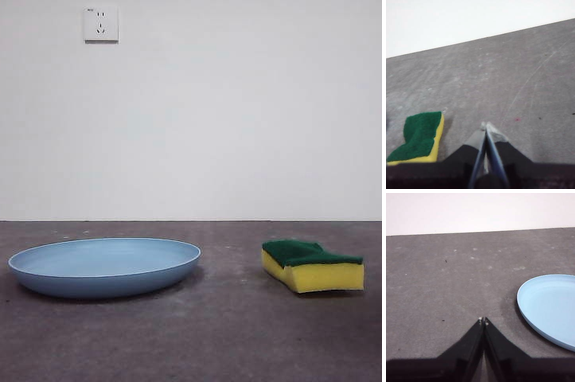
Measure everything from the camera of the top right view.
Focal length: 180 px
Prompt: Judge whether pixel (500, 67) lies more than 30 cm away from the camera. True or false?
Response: true

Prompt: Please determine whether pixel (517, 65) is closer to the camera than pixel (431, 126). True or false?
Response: false

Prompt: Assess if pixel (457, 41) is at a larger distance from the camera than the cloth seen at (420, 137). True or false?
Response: true

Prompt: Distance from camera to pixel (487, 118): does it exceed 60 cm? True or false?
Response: false

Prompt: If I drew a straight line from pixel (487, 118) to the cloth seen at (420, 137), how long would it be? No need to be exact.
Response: 12 cm

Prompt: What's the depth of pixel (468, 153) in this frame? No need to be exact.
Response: 9 cm

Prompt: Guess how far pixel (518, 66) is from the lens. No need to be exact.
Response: 47 cm

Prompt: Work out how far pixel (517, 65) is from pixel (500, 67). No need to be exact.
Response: 5 cm

